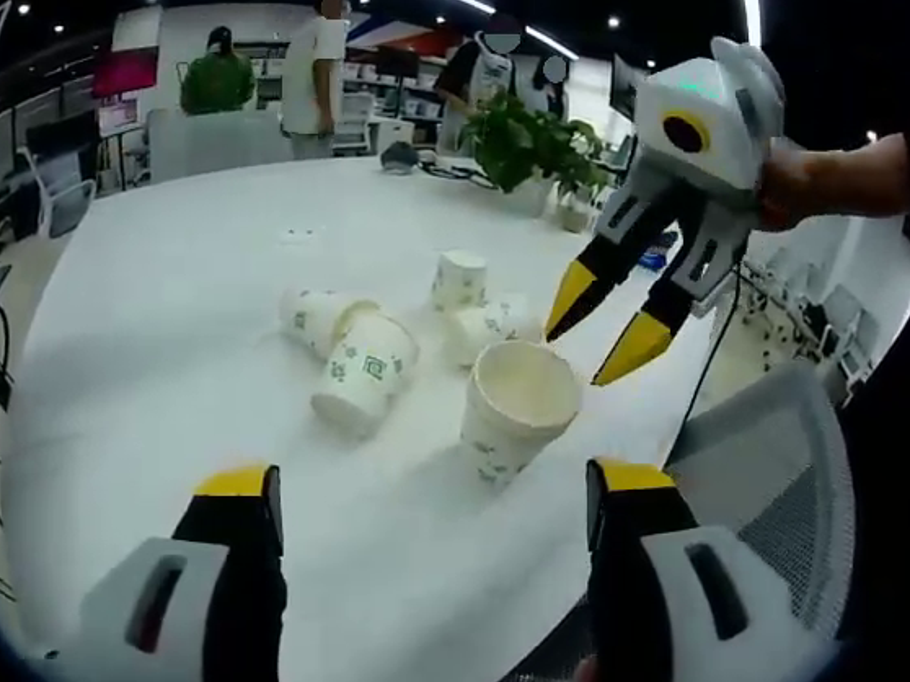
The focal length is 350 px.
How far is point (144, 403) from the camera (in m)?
0.23
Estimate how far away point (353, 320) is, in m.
0.29
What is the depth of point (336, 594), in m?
0.16
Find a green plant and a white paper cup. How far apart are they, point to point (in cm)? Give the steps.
Green plant: at (522, 144), depth ~ 71.8 cm
White paper cup: at (374, 359), depth ~ 26.3 cm
Offset in the image plane ~ 49.0 cm
Depth offset = 71.8 - 26.3 = 45.5 cm
Distance = sqrt(offset in the image plane**2 + depth offset**2) = sqrt(49.0**2 + 45.5**2) = 66.9 cm
